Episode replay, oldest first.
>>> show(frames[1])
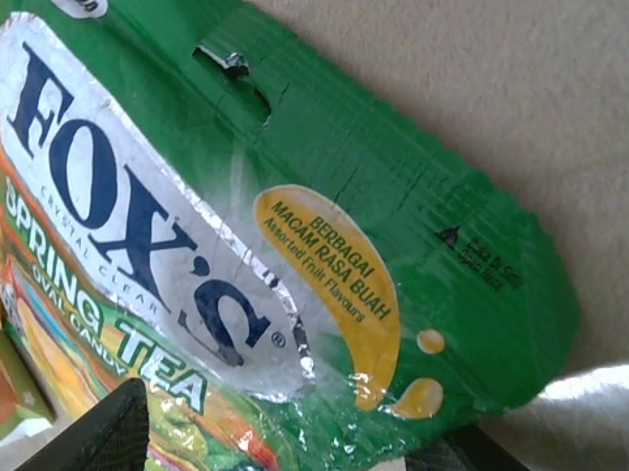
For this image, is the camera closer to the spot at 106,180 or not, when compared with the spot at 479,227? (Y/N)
N
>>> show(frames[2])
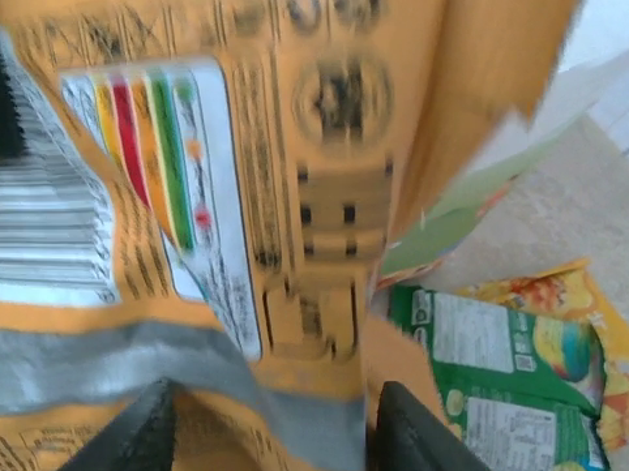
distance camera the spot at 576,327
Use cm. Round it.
42
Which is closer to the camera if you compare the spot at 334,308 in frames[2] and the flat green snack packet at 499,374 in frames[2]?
spot at 334,308 in frames[2]
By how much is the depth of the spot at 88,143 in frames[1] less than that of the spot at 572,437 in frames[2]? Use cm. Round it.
28
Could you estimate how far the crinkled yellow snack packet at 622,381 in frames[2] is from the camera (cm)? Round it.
42
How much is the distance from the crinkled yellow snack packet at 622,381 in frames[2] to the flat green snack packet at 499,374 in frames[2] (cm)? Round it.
12
